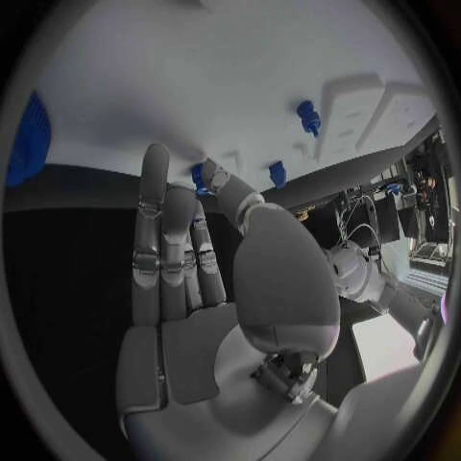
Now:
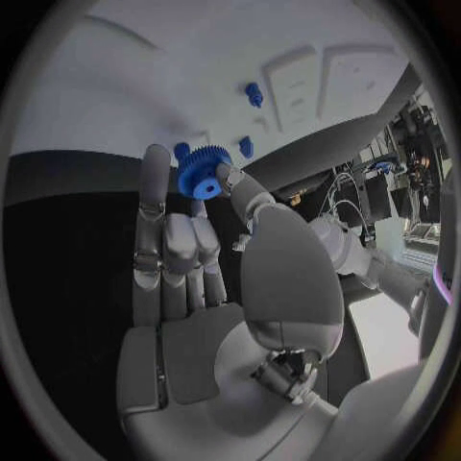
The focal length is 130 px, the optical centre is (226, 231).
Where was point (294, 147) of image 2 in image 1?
[320, 173]
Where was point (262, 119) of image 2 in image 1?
[303, 145]
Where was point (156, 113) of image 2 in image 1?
[171, 120]
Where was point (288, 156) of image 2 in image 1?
[312, 181]
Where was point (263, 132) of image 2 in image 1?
[298, 158]
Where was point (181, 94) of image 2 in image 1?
[213, 96]
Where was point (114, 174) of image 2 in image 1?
[114, 191]
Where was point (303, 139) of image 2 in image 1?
[332, 167]
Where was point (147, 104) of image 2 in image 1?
[159, 104]
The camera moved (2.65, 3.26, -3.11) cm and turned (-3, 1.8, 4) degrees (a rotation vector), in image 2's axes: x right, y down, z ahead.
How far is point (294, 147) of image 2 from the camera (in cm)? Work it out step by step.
In image 1: (320, 173)
Lens distortion: too large to triangulate
Depth by eye ≈ 24.6 cm
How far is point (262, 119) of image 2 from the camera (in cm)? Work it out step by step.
In image 1: (303, 145)
Lens distortion: too large to triangulate
Depth by eye ≈ 14.5 cm
